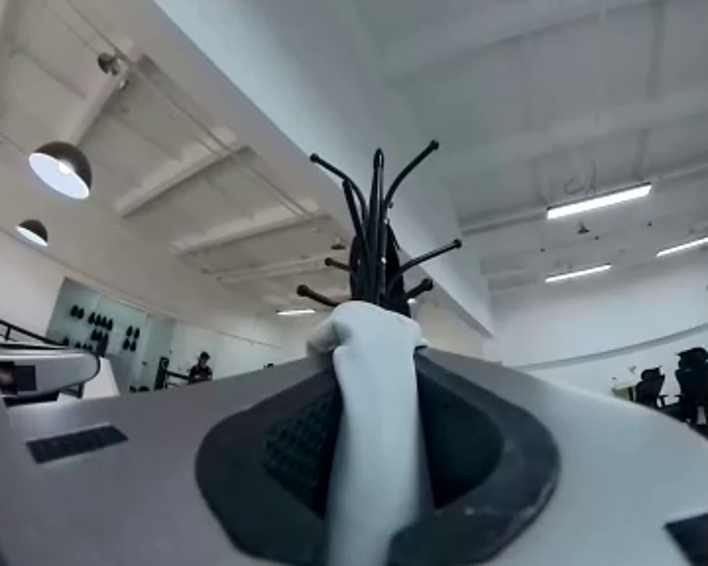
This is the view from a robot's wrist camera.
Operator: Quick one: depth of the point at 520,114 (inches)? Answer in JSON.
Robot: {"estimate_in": 96.8}
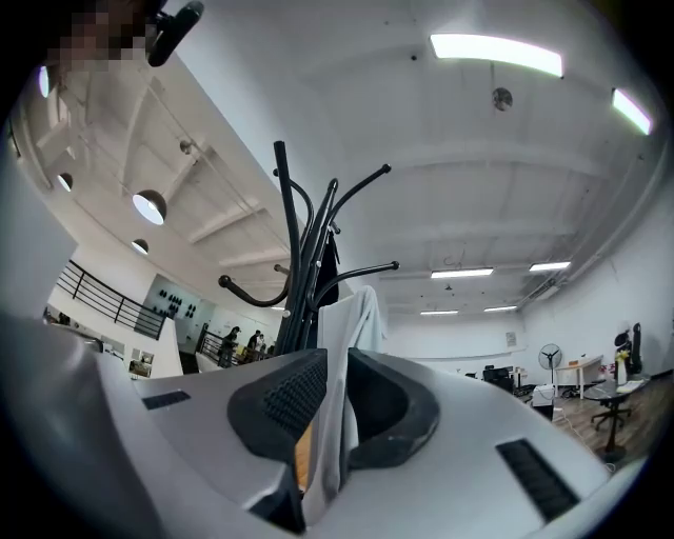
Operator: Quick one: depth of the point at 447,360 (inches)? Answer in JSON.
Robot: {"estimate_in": 173.4}
